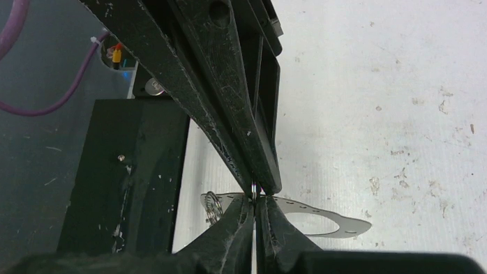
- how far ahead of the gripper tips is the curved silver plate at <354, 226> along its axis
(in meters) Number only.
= 0.079
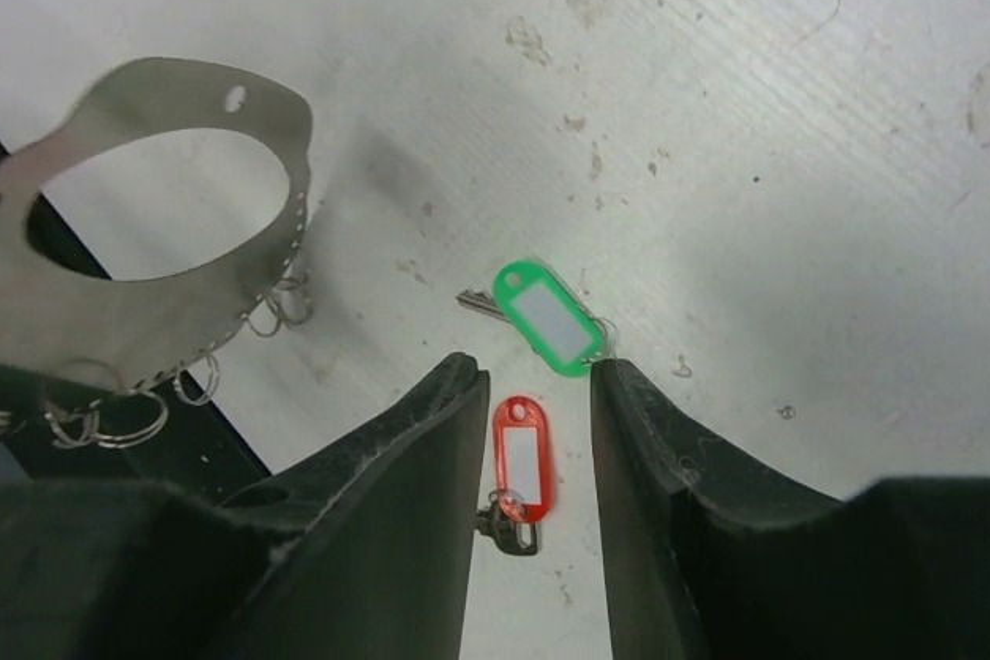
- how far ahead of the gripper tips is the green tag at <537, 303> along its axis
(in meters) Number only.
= 0.074
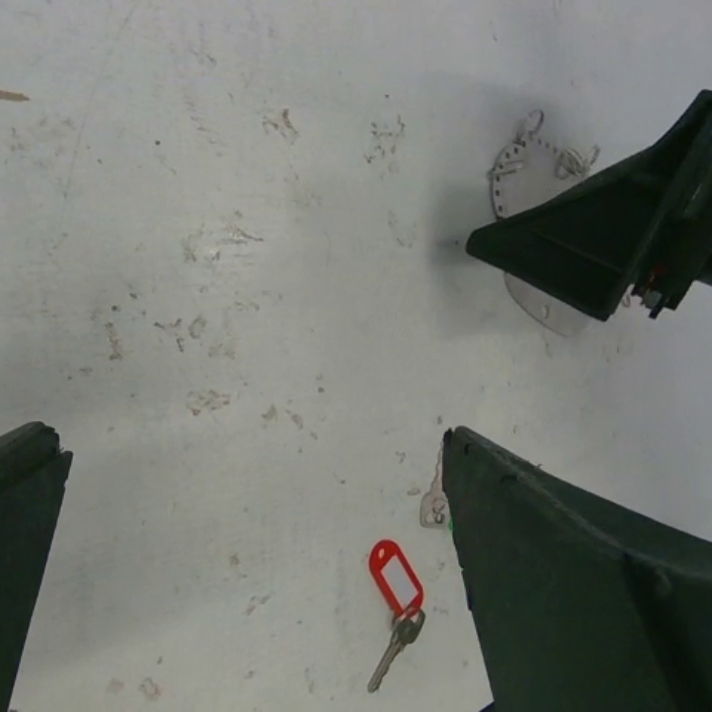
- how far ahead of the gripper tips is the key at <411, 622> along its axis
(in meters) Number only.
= 0.036
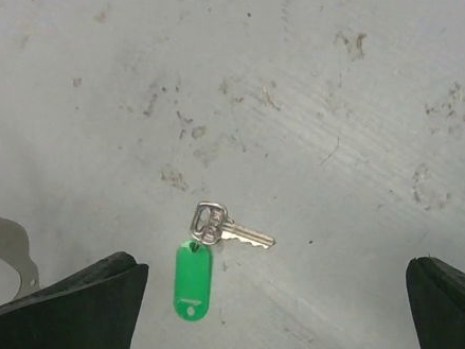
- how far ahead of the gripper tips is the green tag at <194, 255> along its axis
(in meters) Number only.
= 0.074
